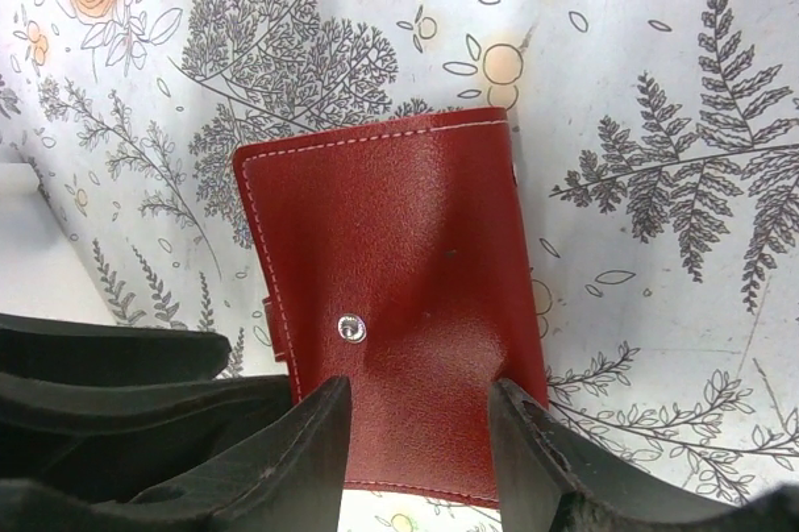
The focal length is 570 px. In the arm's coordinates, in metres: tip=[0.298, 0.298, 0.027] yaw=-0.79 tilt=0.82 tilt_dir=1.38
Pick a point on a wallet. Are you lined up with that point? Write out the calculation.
Wallet: pixel (381, 200)
Spot straight below the gripper: (434, 384)
Offset right in the picture ≈ -0.008 m
Offset up in the picture ≈ 0.049 m
Picture right, in the arm's axes = (cos(yaw), sin(yaw)) = (cos(-0.79), sin(-0.79)) = (0.704, -0.710)
Picture up, in the arm's axes = (-sin(yaw), cos(yaw)) = (0.710, 0.704)
Move = offset right × picture right + offset up × picture up = -0.008 × (0.704, -0.710) + 0.049 × (0.710, 0.704) = (0.029, 0.040) m
Goal = tip + move = (0.298, 0.298) + (0.029, 0.040) = (0.327, 0.338) m
Distance to move = √(0.029² + 0.040²) = 0.049 m
Lined up (within 0.02 m)? 0.049 ≥ 0.02, so no
